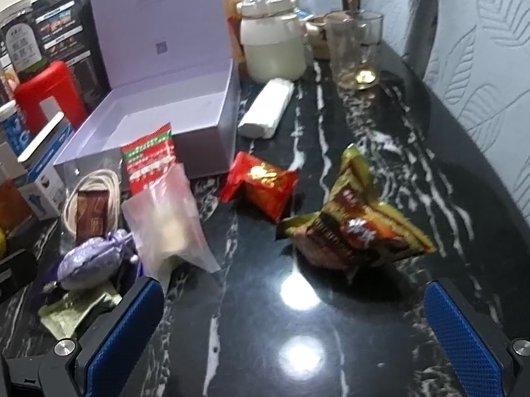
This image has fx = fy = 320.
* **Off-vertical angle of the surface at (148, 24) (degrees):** 10
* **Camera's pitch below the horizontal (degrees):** 42
